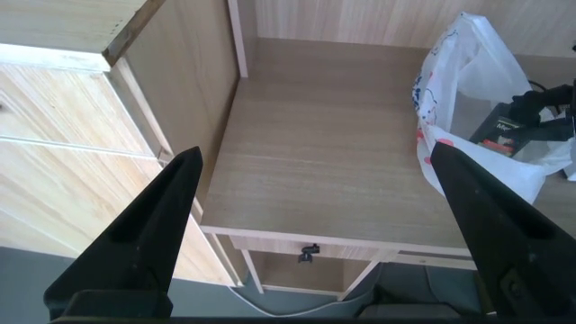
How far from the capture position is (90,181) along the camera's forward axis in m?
0.439

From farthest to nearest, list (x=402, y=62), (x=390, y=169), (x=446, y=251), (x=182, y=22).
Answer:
(x=402, y=62), (x=390, y=169), (x=446, y=251), (x=182, y=22)

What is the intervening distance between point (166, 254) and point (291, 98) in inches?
19.56

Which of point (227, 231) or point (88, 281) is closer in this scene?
point (88, 281)

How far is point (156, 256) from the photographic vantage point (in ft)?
0.290

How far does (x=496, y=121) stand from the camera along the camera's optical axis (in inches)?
16.80

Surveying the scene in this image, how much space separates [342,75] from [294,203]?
30.7 cm

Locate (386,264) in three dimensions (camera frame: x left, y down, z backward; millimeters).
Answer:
(-354, 343, -1060)

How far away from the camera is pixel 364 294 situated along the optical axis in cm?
100.7

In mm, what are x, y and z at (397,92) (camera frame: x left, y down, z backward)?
(-215, -144, -579)

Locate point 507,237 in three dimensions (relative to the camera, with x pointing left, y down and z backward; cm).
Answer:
(-6.3, 2.0, -8.5)

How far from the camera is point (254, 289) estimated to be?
1022 millimetres

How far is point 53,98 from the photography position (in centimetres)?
29.2

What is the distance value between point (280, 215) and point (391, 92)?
0.336 m

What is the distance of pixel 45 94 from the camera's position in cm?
28.9

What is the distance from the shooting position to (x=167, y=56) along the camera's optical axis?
33.3 cm

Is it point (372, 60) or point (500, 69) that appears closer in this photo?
point (500, 69)

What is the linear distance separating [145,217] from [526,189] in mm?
467

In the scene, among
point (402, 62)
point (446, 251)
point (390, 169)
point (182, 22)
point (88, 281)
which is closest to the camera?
point (88, 281)

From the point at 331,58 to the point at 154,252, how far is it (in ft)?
2.032

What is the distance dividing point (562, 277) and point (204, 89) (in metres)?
0.444

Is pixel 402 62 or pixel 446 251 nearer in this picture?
pixel 446 251

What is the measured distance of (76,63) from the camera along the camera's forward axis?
0.247 metres
